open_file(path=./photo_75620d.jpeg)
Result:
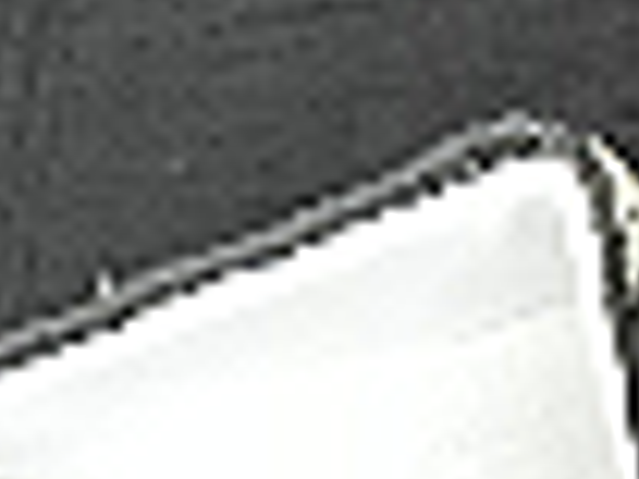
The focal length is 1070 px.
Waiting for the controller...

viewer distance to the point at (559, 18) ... 56.1 cm
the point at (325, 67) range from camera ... 64.8 cm
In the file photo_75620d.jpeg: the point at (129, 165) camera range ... 72.2 cm
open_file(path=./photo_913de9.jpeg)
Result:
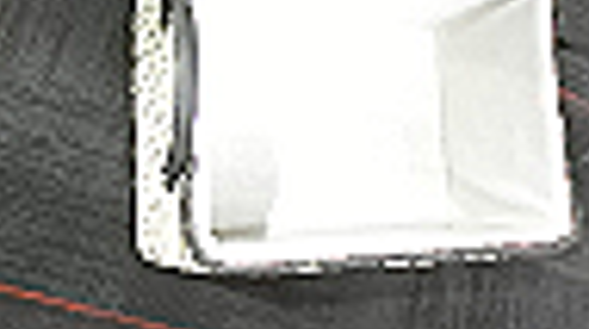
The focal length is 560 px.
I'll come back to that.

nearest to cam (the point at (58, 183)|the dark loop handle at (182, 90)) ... The dark loop handle at (182, 90)
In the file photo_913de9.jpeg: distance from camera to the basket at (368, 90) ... 65.3 cm
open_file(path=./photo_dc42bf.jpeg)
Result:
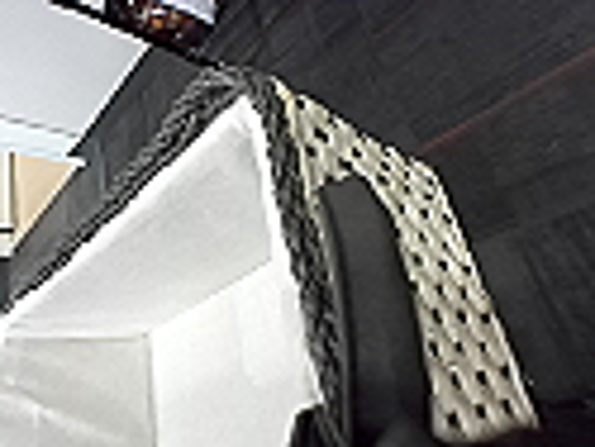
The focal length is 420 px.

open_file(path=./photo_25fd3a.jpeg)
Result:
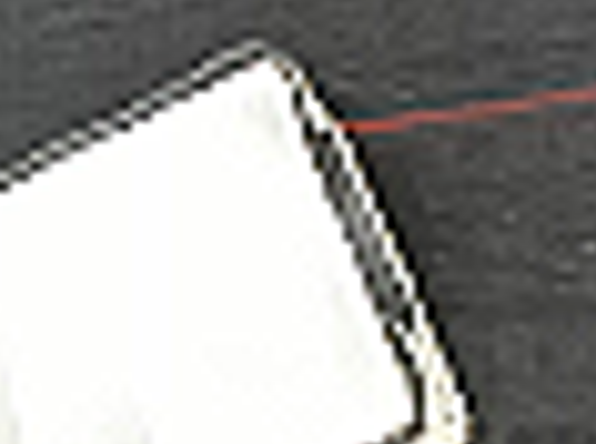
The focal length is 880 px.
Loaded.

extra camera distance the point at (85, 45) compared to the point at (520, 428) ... 20.3 cm
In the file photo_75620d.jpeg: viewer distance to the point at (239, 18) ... 69.8 cm
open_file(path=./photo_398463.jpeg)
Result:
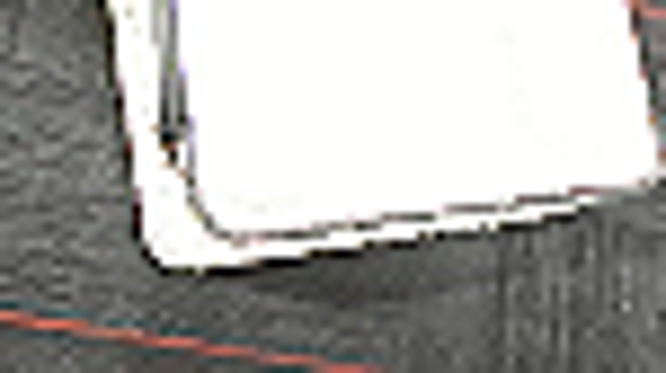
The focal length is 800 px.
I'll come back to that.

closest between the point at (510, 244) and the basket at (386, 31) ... The basket at (386, 31)
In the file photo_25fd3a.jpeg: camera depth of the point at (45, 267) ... 81.0 cm
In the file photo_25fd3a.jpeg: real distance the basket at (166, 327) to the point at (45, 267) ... 14.2 cm
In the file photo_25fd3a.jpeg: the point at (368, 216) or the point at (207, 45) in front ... The point at (368, 216)
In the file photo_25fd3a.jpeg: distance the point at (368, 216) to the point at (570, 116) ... 18.7 cm
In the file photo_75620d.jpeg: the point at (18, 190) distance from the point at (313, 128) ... 24.7 cm
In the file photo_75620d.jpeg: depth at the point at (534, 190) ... 36.1 cm
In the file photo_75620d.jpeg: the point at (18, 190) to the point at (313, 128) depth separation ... 13.9 cm
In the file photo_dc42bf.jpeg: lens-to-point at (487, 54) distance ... 86.7 cm
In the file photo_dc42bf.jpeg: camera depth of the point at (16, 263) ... 288.8 cm
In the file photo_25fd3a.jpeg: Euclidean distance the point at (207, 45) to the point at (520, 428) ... 43.1 cm
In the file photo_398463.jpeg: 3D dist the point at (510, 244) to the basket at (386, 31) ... 29.9 cm
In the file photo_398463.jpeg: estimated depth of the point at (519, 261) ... 77.8 cm
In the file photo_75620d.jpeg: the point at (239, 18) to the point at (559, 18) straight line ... 22.5 cm
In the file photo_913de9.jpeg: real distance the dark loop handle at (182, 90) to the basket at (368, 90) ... 33.3 cm
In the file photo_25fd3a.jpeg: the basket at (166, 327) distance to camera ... 76.1 cm
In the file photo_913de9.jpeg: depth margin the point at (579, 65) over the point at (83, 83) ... 31.5 cm
